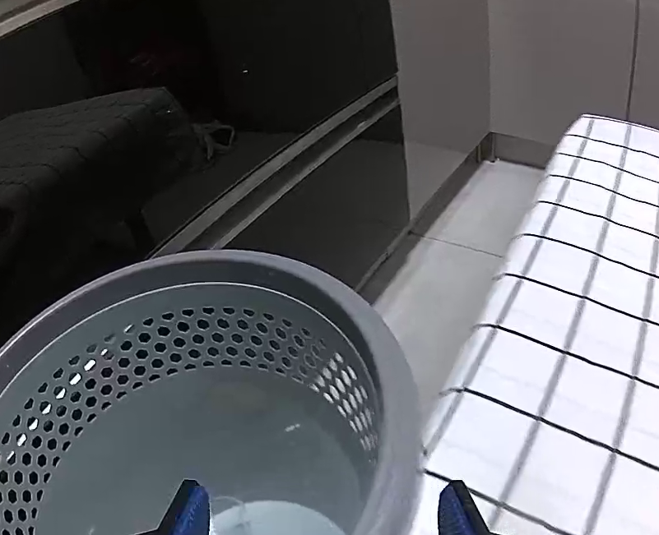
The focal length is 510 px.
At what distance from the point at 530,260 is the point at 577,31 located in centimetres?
99.0

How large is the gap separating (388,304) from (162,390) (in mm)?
620

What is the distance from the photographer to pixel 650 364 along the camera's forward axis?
0.223m

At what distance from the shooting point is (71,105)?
351 millimetres

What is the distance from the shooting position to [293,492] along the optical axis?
15.78 inches

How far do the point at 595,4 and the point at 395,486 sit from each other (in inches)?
46.07

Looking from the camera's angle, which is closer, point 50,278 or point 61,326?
point 61,326

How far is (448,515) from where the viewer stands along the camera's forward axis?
0.327 ft

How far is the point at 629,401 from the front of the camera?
0.208 metres

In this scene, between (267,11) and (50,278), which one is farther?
(267,11)

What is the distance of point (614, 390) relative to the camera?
21.4 centimetres

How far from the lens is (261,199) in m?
0.578

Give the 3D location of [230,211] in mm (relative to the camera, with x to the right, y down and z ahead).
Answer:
(-105, -63, 540)

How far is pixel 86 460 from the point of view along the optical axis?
0.318 metres

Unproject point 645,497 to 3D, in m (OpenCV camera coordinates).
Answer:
(0.137, 0.090, 0.168)

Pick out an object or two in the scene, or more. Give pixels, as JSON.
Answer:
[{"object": "dark glass door", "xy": [74, 104]}]

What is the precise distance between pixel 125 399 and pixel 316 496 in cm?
17.9
